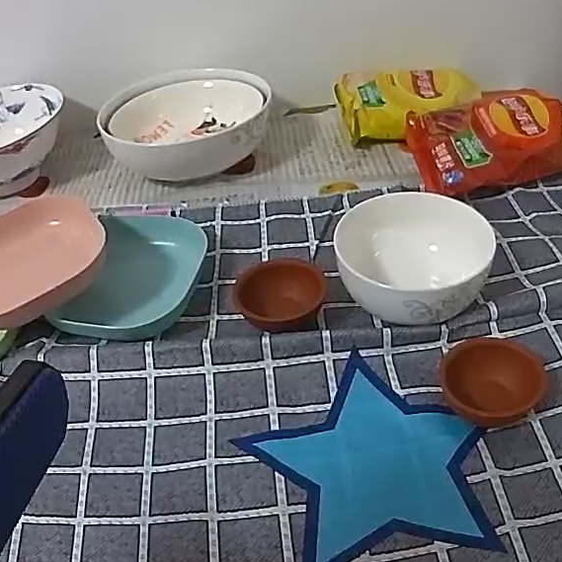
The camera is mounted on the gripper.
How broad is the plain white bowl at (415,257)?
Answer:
12.0 centimetres.
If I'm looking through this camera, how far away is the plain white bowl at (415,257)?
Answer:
49.4 centimetres.
